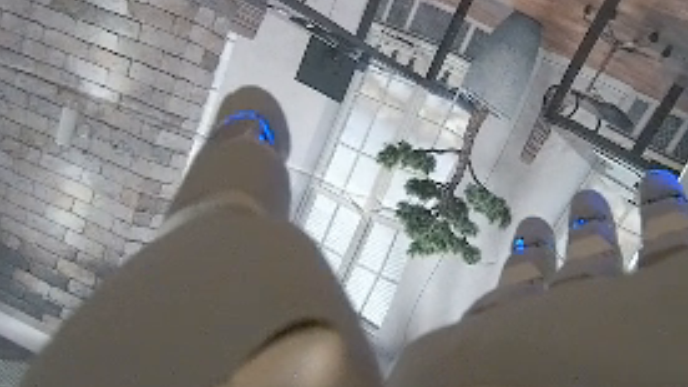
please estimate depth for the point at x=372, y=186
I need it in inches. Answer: about 27.1 inches
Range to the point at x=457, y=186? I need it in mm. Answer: about 689 millimeters
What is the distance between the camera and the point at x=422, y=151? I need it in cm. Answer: about 67.0 centimeters
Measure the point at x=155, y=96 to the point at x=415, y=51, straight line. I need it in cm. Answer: about 28.8 centimeters
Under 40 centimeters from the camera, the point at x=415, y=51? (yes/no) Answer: no
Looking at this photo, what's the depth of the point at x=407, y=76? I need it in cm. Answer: about 63.1 centimeters
